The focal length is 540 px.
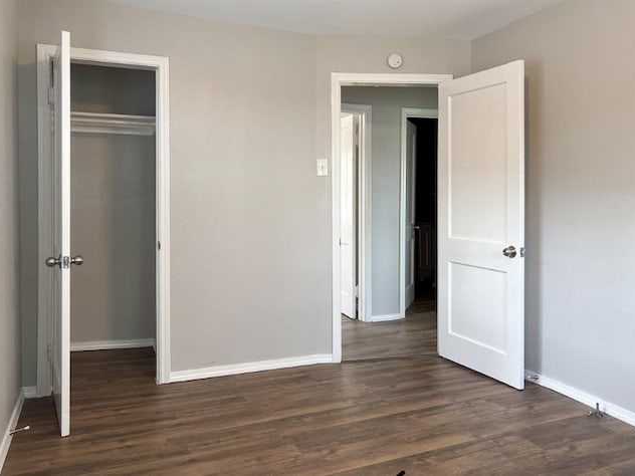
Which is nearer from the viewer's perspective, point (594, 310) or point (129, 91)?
point (594, 310)

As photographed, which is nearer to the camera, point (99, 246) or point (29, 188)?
point (29, 188)

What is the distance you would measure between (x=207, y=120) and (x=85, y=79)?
142 centimetres

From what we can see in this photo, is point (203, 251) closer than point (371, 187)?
Yes

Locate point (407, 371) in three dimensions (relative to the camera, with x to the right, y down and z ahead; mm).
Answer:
(629, 931, 3763)

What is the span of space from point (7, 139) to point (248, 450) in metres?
1.95

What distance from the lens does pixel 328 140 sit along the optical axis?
3.88m

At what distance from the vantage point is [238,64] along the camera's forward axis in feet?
11.9

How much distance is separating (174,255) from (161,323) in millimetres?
453

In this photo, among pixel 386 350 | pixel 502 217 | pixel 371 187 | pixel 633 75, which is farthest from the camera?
pixel 371 187

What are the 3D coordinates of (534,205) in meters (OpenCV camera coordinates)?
(1.40, -0.21, 3.48)

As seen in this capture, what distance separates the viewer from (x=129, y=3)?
3.28m

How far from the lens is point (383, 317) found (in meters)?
5.36

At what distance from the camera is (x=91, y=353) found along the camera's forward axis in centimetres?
422

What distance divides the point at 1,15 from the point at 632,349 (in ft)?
11.6

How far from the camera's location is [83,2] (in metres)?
3.23

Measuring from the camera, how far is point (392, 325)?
515 cm

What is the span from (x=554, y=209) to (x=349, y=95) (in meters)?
2.42

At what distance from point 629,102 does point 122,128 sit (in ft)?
11.6

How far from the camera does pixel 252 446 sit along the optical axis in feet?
8.48

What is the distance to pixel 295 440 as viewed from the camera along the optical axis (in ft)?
8.69

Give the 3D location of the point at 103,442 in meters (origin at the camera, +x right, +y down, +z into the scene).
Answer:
(-1.04, 1.00, 2.62)

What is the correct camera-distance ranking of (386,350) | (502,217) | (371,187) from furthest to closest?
1. (371,187)
2. (386,350)
3. (502,217)
